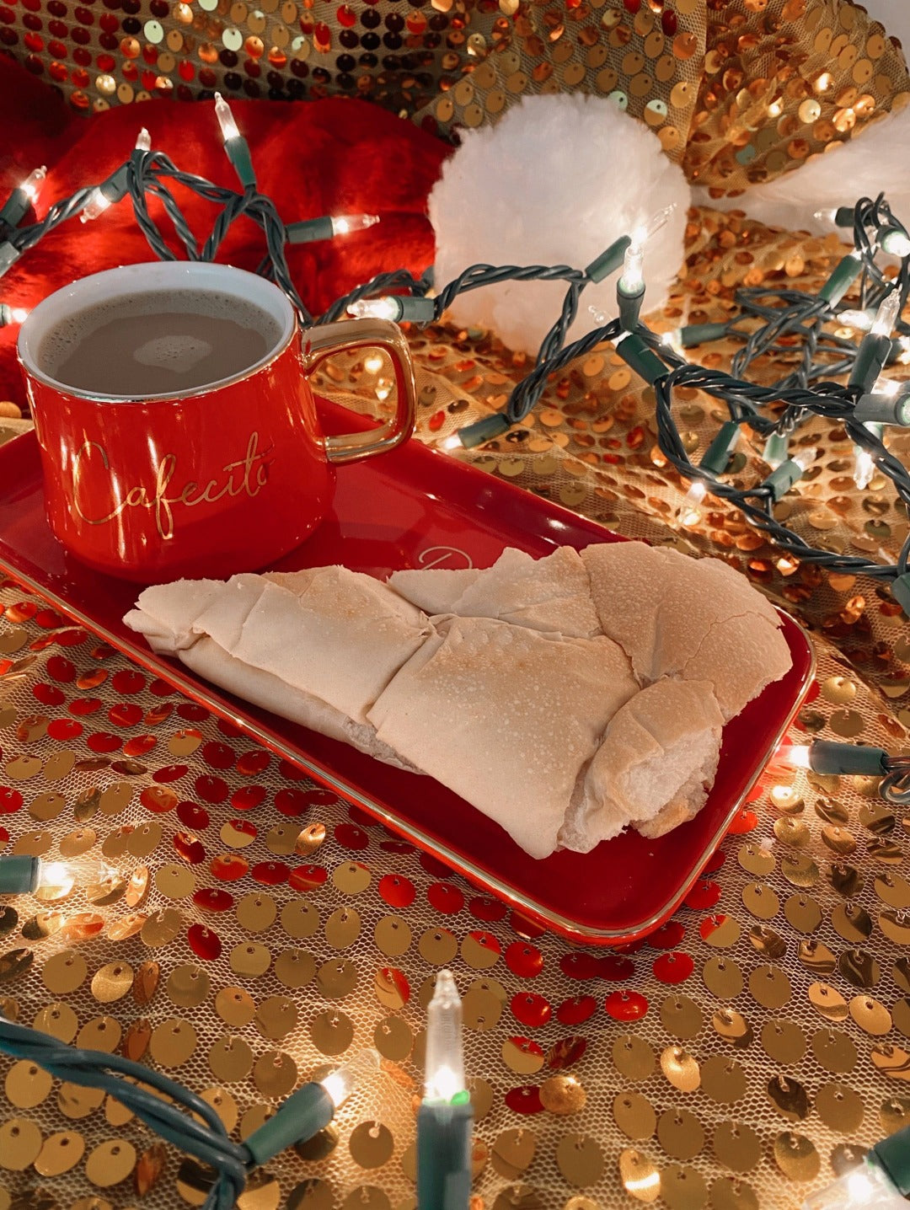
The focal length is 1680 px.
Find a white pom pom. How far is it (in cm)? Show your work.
Pixel: (554, 212)
Edge pixels: (437, 285), (660, 144)
Size in the image = sqrt((660 - 437)^2 + (285 - 144)^2) = 264 px
Physical size: about 9.7 cm
Depth = focal length * physical size / size in the image = 1680 * 9.7 / 264 = 61.7 cm
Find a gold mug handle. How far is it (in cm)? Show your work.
Pixel: (402, 379)
Edge pixels: (352, 319), (382, 452)
Size in the image = sqrt((382 - 352)^2 + (452 - 319)^2) = 136 px
Physical size: about 4.3 cm
Depth = focal length * physical size / size in the image = 1680 * 4.3 / 136 = 53.1 cm
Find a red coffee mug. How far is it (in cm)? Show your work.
Pixel: (196, 439)
Edge pixels: (44, 476), (414, 388)
Size in the image = sqrt((414 - 44)^2 + (476 - 388)^2) = 380 px
Physical size: about 11.4 cm
Depth = focal length * physical size / size in the image = 1680 * 11.4 / 380 = 50.4 cm
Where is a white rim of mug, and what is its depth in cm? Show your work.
Pixel: (154, 285)
Edge pixels: (21, 333), (289, 302)
Size in the image = sqrt((289 - 21)^2 + (333 - 302)^2) = 270 px
Physical size: about 8.4 cm
Depth = focal length * physical size / size in the image = 1680 * 8.4 / 270 = 52.3 cm
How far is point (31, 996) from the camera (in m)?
0.447
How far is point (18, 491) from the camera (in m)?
0.554
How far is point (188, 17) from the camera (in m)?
0.686
